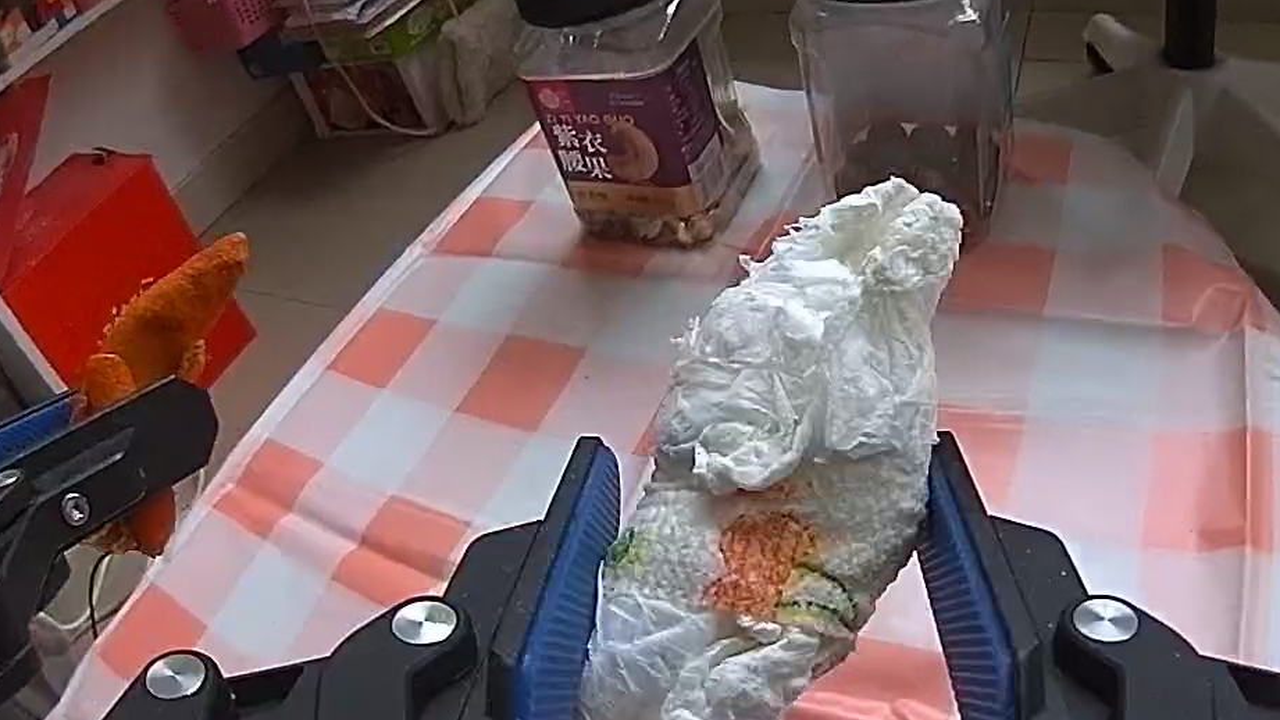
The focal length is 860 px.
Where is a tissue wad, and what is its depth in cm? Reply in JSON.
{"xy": [781, 506], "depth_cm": 10.2}
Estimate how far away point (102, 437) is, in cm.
11.3
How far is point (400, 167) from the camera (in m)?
1.247
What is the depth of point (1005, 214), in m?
0.455
